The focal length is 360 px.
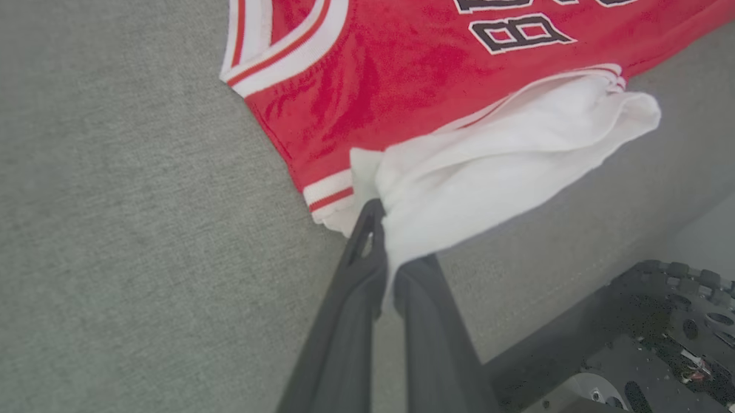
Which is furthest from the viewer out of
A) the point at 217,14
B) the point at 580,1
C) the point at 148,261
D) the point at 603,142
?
the point at 580,1

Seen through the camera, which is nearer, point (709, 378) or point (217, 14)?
point (217, 14)

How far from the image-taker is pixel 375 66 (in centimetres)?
20.4

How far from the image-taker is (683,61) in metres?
0.25

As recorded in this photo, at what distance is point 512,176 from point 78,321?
187mm

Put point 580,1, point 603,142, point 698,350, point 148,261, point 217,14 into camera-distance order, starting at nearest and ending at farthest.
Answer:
1. point 603,142
2. point 148,261
3. point 217,14
4. point 580,1
5. point 698,350

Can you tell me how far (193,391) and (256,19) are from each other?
0.19 meters

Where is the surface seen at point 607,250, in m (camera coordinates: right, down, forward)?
(0.161, 0.030, 0.229)

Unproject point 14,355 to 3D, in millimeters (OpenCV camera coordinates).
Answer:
(-146, 62, 159)

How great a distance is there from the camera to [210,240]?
17.9 cm

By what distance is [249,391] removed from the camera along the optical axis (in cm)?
17.2

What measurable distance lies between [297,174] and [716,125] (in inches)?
12.77

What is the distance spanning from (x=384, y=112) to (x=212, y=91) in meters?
0.09

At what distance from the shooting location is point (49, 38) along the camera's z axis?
0.19 meters

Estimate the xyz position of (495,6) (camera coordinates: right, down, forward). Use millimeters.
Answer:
(86, -135, 227)

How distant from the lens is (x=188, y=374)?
16.9cm

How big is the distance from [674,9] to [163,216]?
15.35 inches

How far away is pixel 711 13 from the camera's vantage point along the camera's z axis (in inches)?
9.30

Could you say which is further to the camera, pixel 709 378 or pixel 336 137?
pixel 709 378

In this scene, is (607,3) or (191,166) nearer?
(191,166)

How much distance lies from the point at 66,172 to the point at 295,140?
105 mm

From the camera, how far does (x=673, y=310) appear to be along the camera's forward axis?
460 millimetres

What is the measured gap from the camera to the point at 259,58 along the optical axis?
7.75 inches
